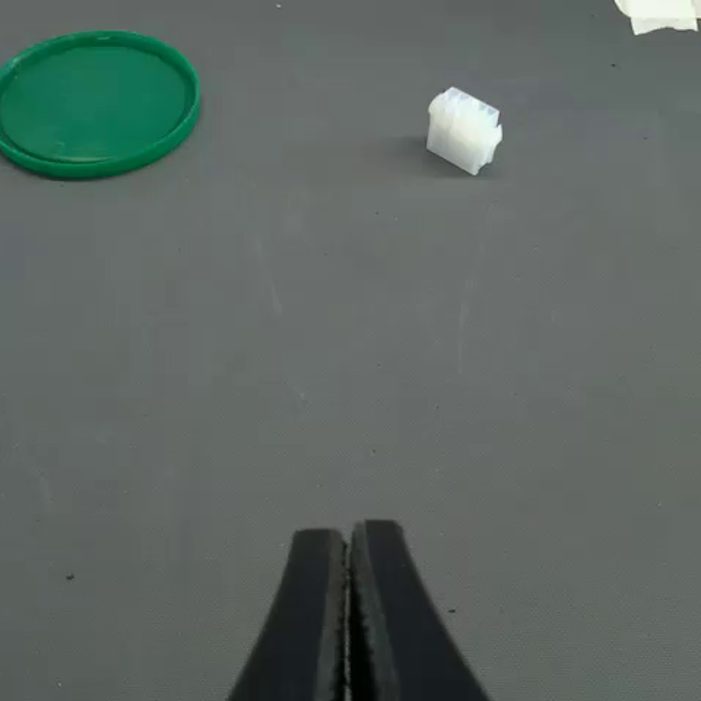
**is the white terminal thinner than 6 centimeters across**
Yep.

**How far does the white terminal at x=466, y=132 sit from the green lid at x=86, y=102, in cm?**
15.6

